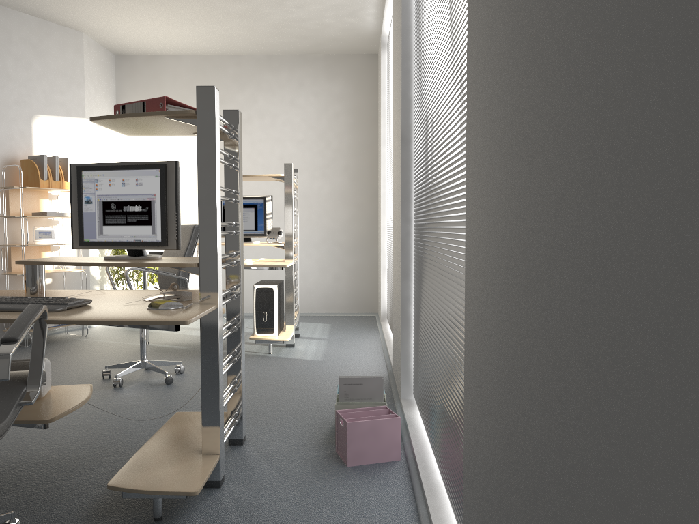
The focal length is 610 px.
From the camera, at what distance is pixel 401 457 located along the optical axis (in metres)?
2.70

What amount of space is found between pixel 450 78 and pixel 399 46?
1.56m

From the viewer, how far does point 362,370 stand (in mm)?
4352

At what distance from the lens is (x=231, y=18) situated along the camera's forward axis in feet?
18.6

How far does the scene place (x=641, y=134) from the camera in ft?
1.74

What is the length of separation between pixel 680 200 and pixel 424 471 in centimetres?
215

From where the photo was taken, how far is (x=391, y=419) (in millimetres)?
2644

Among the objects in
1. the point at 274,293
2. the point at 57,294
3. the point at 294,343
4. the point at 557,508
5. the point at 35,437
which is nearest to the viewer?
the point at 557,508

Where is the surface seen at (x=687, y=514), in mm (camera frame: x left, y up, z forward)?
(-255, -191, 458)

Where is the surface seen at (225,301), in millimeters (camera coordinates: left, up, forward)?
(532, -172, 2601)

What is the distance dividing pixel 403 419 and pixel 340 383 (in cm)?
48

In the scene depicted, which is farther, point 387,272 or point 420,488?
point 387,272

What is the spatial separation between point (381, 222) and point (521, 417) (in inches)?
209

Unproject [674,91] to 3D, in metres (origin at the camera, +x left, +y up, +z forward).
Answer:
(-0.25, 0.13, 0.48)

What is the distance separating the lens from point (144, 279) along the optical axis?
17.4 ft

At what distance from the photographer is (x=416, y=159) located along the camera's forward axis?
132 inches

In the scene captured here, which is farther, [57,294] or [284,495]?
[57,294]

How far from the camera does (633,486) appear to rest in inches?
21.6

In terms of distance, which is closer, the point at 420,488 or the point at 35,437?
the point at 420,488

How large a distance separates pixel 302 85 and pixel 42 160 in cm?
288

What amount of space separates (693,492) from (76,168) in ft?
8.80

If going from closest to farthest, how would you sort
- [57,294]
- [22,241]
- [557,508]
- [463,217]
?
[557,508] < [463,217] < [57,294] < [22,241]

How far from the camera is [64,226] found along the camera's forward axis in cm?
596
